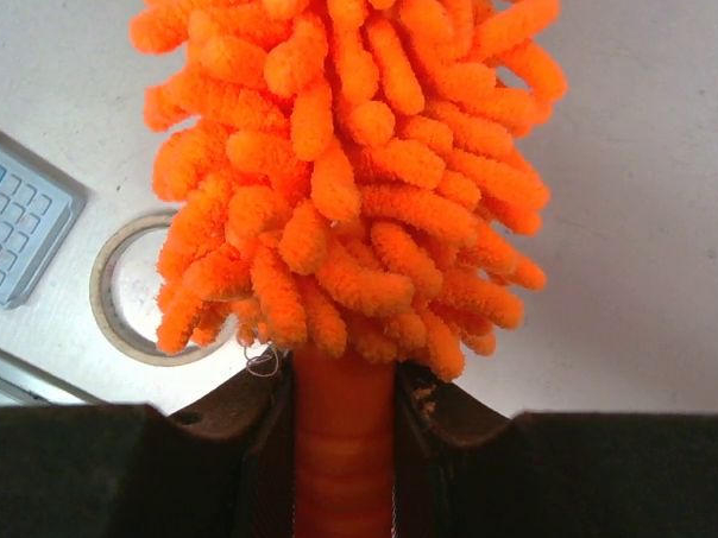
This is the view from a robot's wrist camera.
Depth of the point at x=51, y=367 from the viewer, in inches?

It's roughly 11.3 in from the lens.

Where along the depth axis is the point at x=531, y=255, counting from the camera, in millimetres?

Depth: 287 mm.

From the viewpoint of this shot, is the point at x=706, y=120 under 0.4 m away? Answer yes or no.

Yes

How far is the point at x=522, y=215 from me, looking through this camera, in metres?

Roughly 0.110 m.

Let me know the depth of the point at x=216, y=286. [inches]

Estimated at 3.6 in.

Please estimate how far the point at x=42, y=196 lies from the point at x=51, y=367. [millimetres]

About 106 mm apart.

